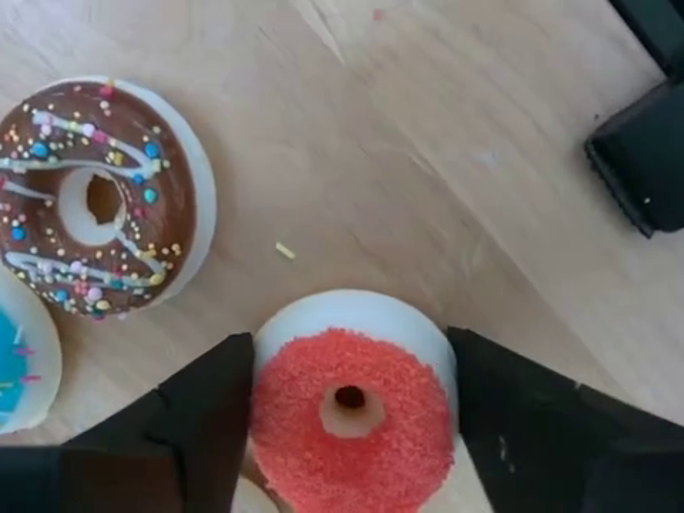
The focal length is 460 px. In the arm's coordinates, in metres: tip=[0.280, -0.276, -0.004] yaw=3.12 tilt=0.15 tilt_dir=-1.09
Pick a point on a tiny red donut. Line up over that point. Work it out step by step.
Tiny red donut: pixel (345, 411)
Where the gripper would land: (345, 341)
Offset right in the image ≈ 0.000 m
Offset up in the image ≈ -0.009 m
Image right, in the arm's axes = (cos(yaw), sin(yaw)) = (cos(3.12), sin(3.12)) = (-1.000, 0.022)
Image up, in the arm's axes = (-sin(yaw), cos(yaw)) = (-0.022, -1.000)
Move = offset right × image right + offset up × image up = 0.000 × (-1.000, 0.022) + (-0.009) × (-0.022, -1.000) = (0.000, 0.009) m
Target = tip + move = (0.280, -0.276) + (0.000, 0.009) = (0.280, -0.267) m
Distance to move = √(0.000² + 0.009²) = 0.009 m
Lined up to begin with (within 0.02 m)? 0.009 < 0.02, so yes
